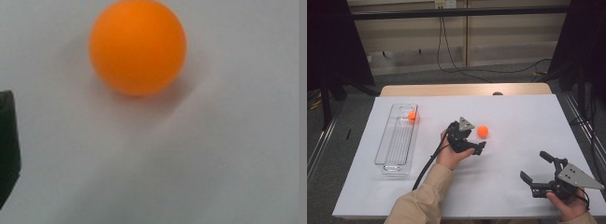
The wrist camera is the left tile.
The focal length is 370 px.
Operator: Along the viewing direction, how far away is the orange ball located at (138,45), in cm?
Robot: Roughly 13.5 cm from the viewpoint.
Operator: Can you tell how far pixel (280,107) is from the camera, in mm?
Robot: It's roughly 165 mm from the lens.
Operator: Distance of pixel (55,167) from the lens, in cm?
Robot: Roughly 14.4 cm.
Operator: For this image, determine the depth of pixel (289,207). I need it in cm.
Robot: The camera is 14.1 cm from pixel (289,207).
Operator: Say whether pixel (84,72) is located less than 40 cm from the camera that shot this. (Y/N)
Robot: Y
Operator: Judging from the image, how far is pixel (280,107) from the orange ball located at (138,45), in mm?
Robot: Estimated: 73 mm.
